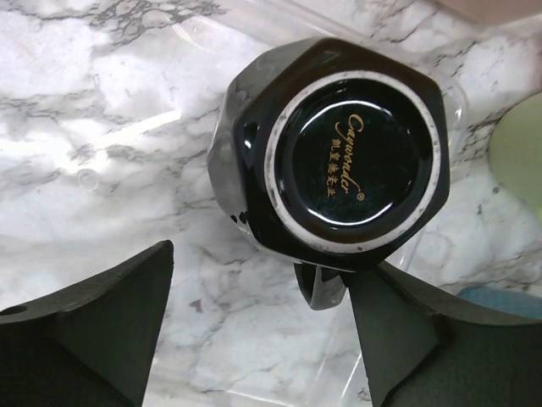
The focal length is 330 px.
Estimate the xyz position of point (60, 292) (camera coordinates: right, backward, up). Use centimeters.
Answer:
(-5.8, -9.0, -2.3)

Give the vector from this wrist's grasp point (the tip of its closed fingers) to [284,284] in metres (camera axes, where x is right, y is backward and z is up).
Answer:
(0.013, -0.061, -0.030)

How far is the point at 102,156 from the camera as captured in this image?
0.595 ft

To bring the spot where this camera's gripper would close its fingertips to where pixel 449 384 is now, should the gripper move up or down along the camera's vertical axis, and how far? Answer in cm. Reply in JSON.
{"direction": "down", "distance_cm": 1.7}

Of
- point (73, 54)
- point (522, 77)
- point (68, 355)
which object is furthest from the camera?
point (522, 77)

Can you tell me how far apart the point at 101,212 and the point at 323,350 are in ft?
0.542

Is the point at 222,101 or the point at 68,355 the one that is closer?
the point at 68,355

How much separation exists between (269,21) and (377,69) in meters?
0.123

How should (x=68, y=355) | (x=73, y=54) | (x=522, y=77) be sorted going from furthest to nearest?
(x=522, y=77)
(x=73, y=54)
(x=68, y=355)

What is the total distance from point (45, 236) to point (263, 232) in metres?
0.159

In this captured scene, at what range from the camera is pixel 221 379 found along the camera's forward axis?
0.216 m

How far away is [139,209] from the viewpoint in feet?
0.621

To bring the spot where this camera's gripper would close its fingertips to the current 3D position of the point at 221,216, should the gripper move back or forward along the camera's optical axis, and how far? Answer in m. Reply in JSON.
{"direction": "forward", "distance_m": 0.047}

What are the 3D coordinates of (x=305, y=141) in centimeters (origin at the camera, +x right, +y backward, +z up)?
(0.8, -8.4, 1.7)

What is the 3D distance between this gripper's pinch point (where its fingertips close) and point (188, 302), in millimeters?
81

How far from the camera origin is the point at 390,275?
10.2 centimetres

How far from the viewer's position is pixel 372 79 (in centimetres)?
8.0

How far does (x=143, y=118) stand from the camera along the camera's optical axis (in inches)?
7.12

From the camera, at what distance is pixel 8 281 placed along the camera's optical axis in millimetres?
187

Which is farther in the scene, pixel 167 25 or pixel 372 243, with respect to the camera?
pixel 167 25

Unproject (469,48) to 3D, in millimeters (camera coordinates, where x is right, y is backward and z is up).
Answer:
(118, -198, 96)

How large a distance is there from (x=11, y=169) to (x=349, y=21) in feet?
0.664

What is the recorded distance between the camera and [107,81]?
0.574 ft

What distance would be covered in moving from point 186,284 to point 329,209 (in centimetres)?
14.0

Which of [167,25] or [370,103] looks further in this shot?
[167,25]

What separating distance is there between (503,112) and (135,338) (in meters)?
0.239

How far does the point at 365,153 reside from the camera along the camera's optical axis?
0.085m
